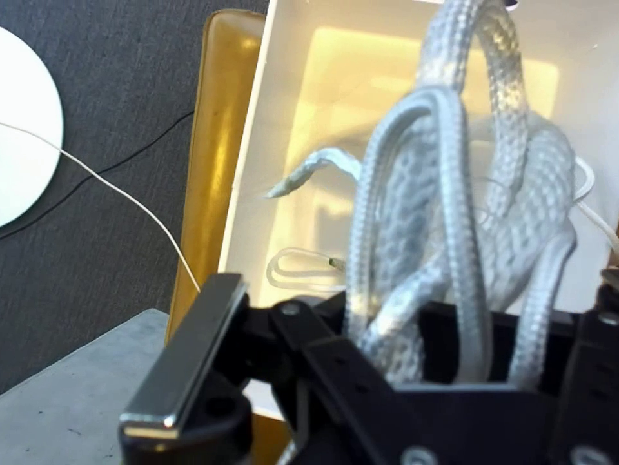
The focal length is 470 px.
### Between the point at x=79, y=117 and the basket at x=277, y=97, what's closest to the camera?
The basket at x=277, y=97.

### Between the point at x=133, y=116 and the point at x=311, y=336, what's closest to the camera?
The point at x=311, y=336.

### Between the point at x=108, y=356 and the point at x=594, y=278, what's closest to the camera?
The point at x=594, y=278.

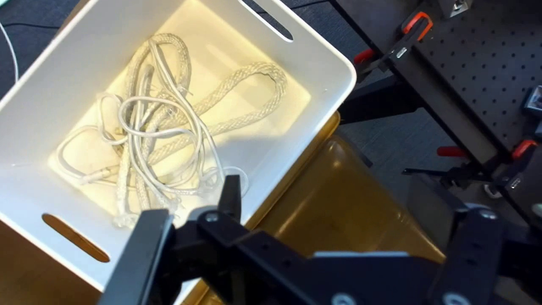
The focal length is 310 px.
### Between the point at x=387, y=157 and the point at x=111, y=221, what's closest to the camera?
The point at x=111, y=221.

### Between the dark perforated table at x=478, y=84 and the point at x=414, y=126, what's closest to the camera?
The dark perforated table at x=478, y=84.

### Between the point at x=220, y=164 and the point at x=120, y=258, what's closest to the camera?
The point at x=120, y=258.

